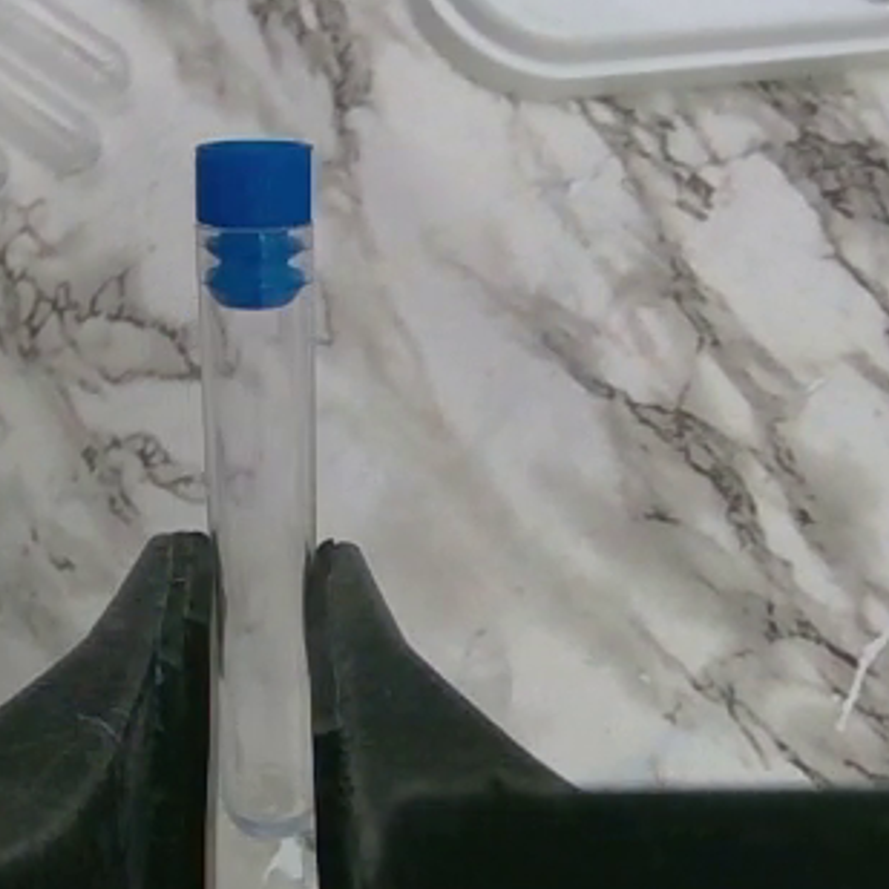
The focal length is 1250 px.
Question: Does the blue-capped tube seen at column 248, row 171 stretch wider than 2.3 cm? Return a boolean.
Answer: false

